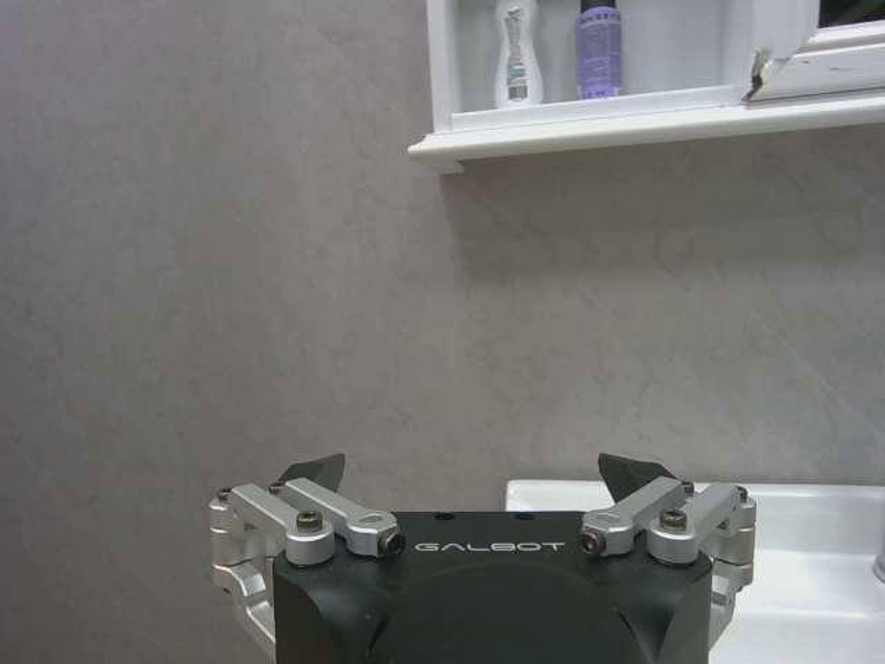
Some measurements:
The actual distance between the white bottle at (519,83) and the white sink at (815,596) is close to 583 millimeters.
